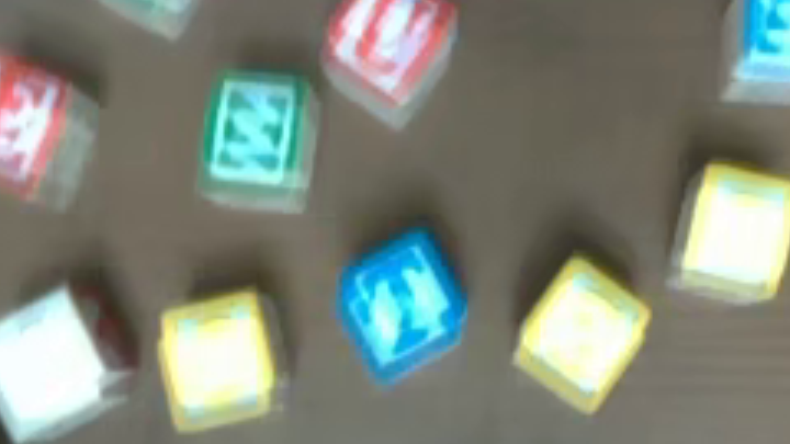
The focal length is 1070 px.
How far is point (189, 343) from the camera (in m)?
0.319
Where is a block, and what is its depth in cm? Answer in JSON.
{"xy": [396, 297], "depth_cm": 32.1}
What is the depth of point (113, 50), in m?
0.357
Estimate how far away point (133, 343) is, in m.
0.350
